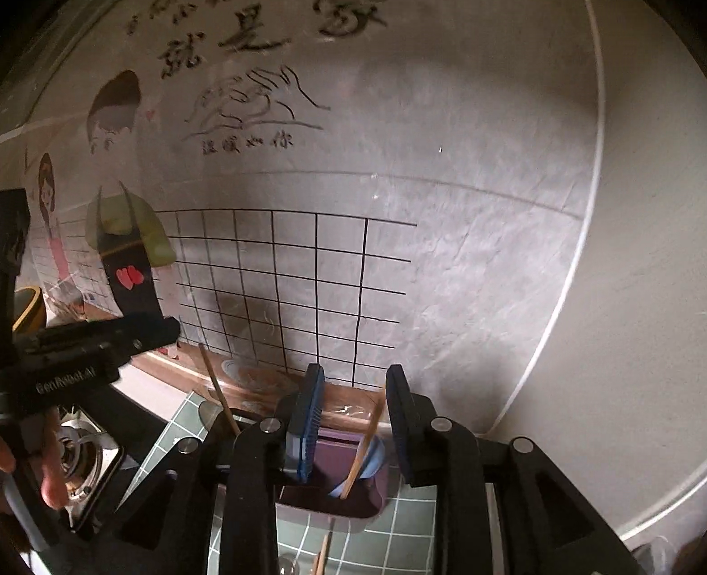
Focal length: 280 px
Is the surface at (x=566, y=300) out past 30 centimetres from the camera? no
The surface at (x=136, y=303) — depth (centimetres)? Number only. 34.0
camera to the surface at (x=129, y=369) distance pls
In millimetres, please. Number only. 416
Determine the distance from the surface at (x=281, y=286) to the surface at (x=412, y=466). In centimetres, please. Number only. 21.9
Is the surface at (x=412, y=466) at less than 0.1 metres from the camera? yes
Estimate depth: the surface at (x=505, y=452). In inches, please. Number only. 2.5
